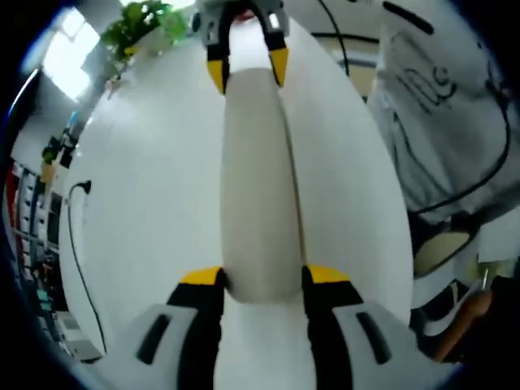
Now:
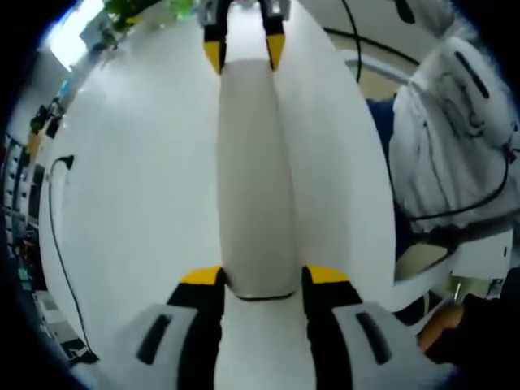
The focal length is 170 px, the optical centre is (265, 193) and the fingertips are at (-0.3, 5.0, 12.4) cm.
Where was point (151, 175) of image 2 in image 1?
[163, 191]
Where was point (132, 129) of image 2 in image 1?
[142, 151]
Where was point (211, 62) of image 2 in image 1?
[215, 81]
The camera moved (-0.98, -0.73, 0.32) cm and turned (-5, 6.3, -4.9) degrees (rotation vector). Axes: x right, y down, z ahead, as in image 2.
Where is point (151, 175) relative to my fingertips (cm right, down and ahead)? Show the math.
Match in image 1: (163, 191)
Lens distortion: too large to triangulate
Depth ≈ 16.3 cm
Right of the camera ≈ -13.0 cm
Down from the camera ≈ -2.0 cm
Offset = (right, down, depth) - fingertips = (-13.0, -2.0, 16.3) - (-0.3, 5.0, 12.4) = (-12.7, -7.0, 3.9) cm
Would closing now pinch that exact spot? no
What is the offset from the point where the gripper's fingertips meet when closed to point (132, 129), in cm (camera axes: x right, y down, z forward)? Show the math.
Match in image 1: (142, 151)
Lens distortion: too large to triangulate
Depth ≈ 18.3 cm
Right of the camera ≈ -19.9 cm
Down from the camera ≈ -9.6 cm
Offset = (right, down, depth) - fingertips = (-19.9, -9.6, 18.3) - (-0.3, 5.0, 12.4) = (-19.6, -14.6, 5.9) cm
Would closing now pinch that exact spot? no
